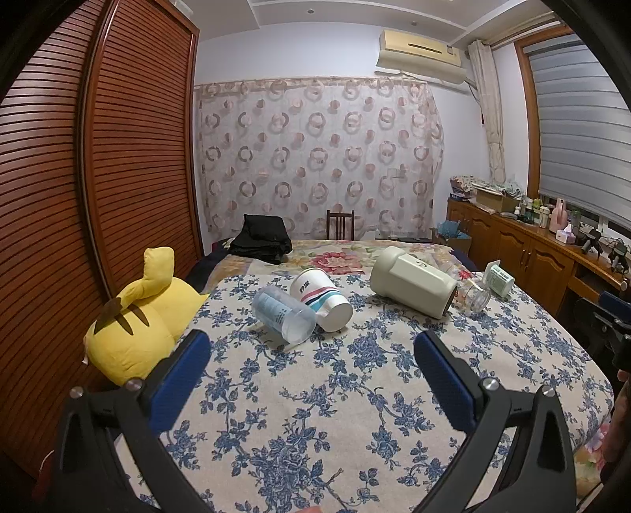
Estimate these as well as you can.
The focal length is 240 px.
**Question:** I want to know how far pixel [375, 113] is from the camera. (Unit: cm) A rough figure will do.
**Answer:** 182

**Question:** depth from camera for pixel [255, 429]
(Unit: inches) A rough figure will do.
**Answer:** 8

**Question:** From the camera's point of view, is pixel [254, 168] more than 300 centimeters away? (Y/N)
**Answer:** N

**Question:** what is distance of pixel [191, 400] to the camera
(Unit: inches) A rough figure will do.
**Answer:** 9

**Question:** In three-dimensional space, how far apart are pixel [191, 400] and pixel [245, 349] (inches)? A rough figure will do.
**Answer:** 4

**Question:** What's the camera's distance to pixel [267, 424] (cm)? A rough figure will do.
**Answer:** 20

